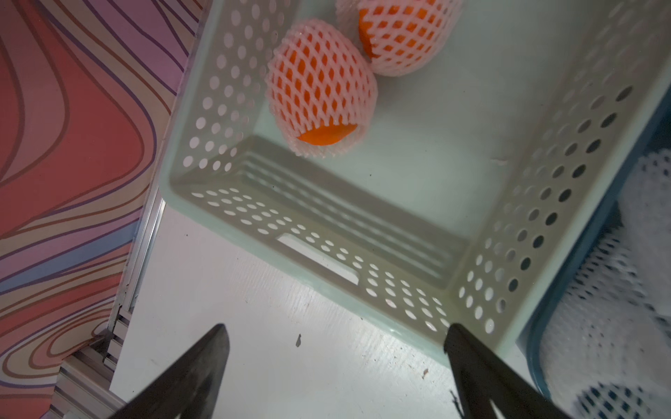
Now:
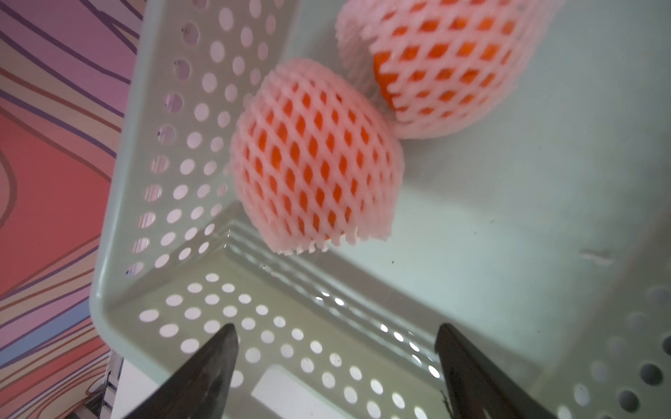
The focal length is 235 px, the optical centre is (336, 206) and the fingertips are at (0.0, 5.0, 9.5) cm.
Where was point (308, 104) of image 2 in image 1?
[321, 36]
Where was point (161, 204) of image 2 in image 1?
[210, 114]
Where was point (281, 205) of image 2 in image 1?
[302, 98]
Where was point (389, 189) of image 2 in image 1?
[367, 97]
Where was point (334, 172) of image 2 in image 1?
[336, 75]
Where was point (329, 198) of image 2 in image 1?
[333, 92]
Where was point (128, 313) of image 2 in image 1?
[184, 190]
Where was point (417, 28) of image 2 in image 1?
out of view
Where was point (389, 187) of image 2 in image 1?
[368, 99]
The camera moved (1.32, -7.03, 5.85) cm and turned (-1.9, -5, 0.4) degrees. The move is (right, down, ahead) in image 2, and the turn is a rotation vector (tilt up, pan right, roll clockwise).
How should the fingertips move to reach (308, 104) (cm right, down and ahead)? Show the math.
In image 1: (321, 36)
Lens distortion: small, but non-square pixels can throw off triangulation
Depth by eye ≈ 8.8 cm
Right of the camera ≈ -1.0 cm
Down from the camera ≈ -3.6 cm
From the fingertips = (right, down, depth) − fingertips = (-1.0, -3.6, 8.8) − (0.0, 5.0, 9.5) = (-1.0, -8.6, -0.7) cm
Would closing now pinch that exact spot? no
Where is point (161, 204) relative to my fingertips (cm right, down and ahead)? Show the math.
In image 1: (210, 114)
Lens distortion: small
With the camera's turn undone = (210, 114) rotated by (1.9, 5, -0.4) degrees = (233, 110)
Shift in y = 110 − 204 = -94 px
Pixels from centre = 110 − 206 = -96 px
Depth = (focal length × move down − pixels from centre × move ahead) ÷ shift = (235 × (-7.03) − (-96) × 5.85) ÷ (-94) = (-1652.05 − (-561.6)) ÷ (-94) = -1090.45 ÷ (-94) = 11.6 cm
Right of the camera = (x − centre x) × depth ÷ focal length = (161 − 336) × 11.6 ÷ 235 = -8.6 cm
Down from the camera = (y − centre y) × depth ÷ focal length = (204 − 206) × 11.6 ÷ 235 = -0.1 cm
From the fingertips = (right, down, depth) − fingertips = (-8.6, -0.1, 11.6) − (0.0, 5.0, 9.5) = (-8.6, -5.1, 2.1) cm
Would closing now pinch that exact spot? no
